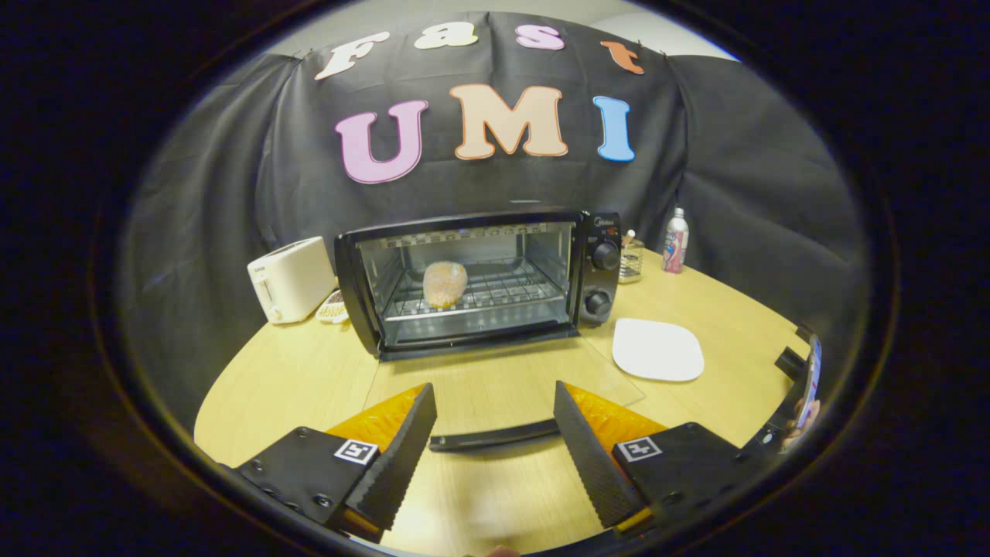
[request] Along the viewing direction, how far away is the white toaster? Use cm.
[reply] 39.8 centimeters.
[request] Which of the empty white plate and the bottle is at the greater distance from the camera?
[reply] The bottle.
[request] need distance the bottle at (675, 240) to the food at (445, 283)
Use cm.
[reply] 58.3 centimeters.
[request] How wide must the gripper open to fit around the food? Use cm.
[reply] 5.7 centimeters.
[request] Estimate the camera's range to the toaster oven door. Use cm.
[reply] 28.6 centimeters.
